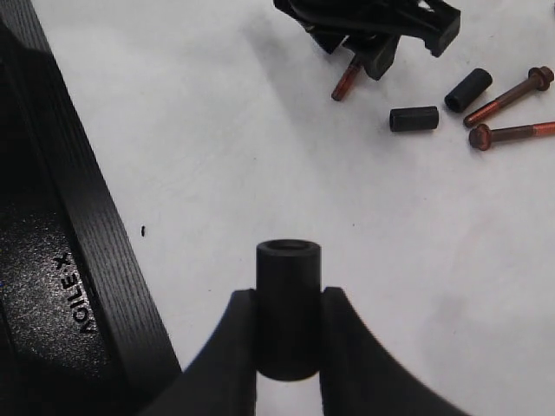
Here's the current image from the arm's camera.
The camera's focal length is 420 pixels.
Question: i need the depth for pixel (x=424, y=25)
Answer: 243 millimetres

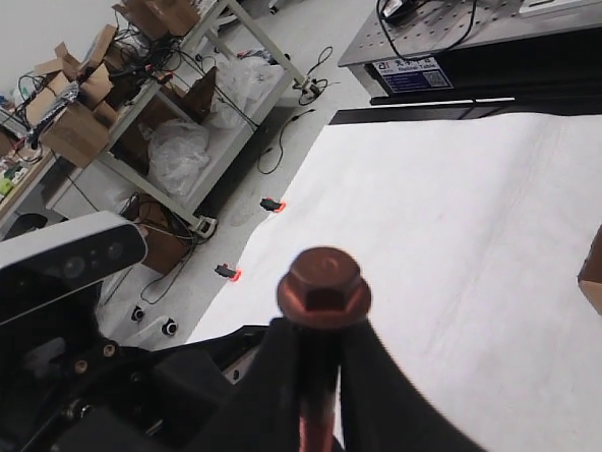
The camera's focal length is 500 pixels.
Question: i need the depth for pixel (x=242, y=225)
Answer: 2312 millimetres

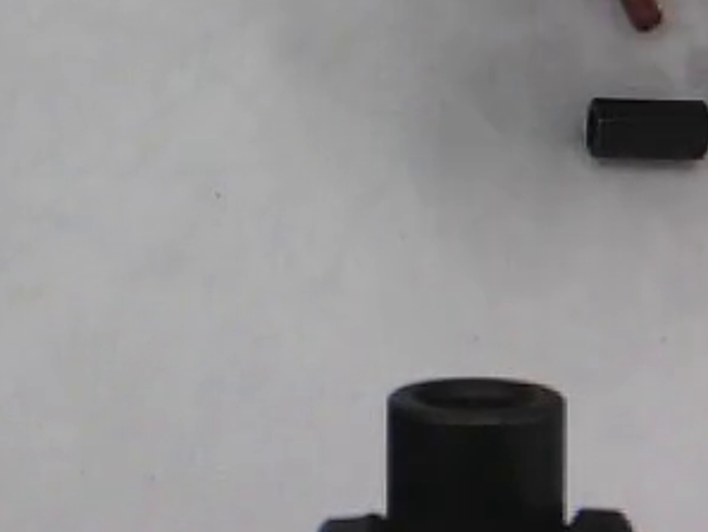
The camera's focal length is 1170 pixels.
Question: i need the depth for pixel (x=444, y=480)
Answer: 106 millimetres

